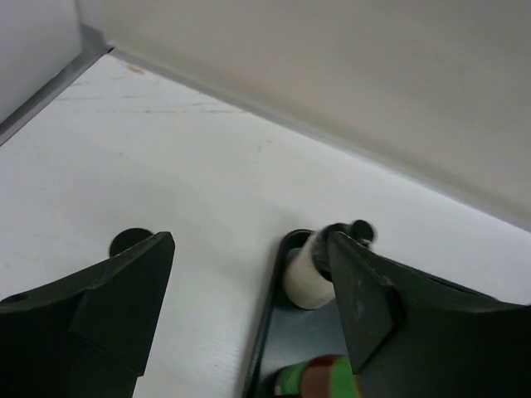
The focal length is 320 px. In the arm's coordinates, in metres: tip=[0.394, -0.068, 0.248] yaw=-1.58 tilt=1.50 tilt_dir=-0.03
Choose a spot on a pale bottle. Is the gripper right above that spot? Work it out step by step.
Pale bottle: at (306, 279)
Spot straight below the gripper: (189, 344)
Offset right in the picture ≈ 0.105 m
Offset up in the picture ≈ 0.056 m
Picture right, in the arm's axes = (cos(yaw), sin(yaw)) = (cos(-1.58), sin(-1.58)) = (-0.009, -1.000)
Picture up, in the arm's axes = (-sin(yaw), cos(yaw)) = (1.000, -0.009)
Move = offset right × picture right + offset up × picture up = 0.105 × (-0.009, -1.000) + 0.056 × (1.000, -0.009) = (0.055, -0.106) m
New position = tip + move = (0.394, -0.068) + (0.055, -0.106) = (0.449, -0.174) m
Length of the move = √(0.055² + (-0.106)²) = 0.119 m
Lined up (within 0.02 m)? 0.119 ≥ 0.02, so no
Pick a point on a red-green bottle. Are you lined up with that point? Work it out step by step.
Red-green bottle: at (323, 379)
Spot straight below the gripper: (189, 344)
Offset right in the picture ≈ 0.087 m
Offset up in the picture ≈ -0.042 m
Picture right, in the arm's axes = (cos(yaw), sin(yaw)) = (cos(-1.58), sin(-1.58)) = (-0.009, -1.000)
Picture up, in the arm's axes = (-sin(yaw), cos(yaw)) = (1.000, -0.009)
Move = offset right × picture right + offset up × picture up = 0.087 × (-0.009, -1.000) + (-0.042) × (1.000, -0.009) = (-0.043, -0.087) m
New position = tip + move = (0.394, -0.068) + (-0.043, -0.087) = (0.351, -0.155) m
Length of the move = √((-0.043)² + (-0.087)²) = 0.097 m
Lined up (within 0.02 m)? 0.097 ≥ 0.02, so no
